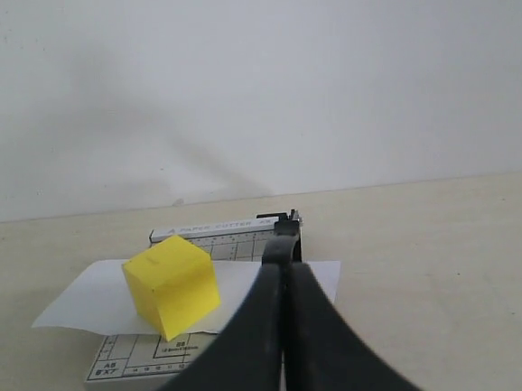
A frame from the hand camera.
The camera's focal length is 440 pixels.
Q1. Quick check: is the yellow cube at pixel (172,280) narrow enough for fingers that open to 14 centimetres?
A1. Yes

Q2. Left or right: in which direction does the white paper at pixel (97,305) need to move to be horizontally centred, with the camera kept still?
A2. Right

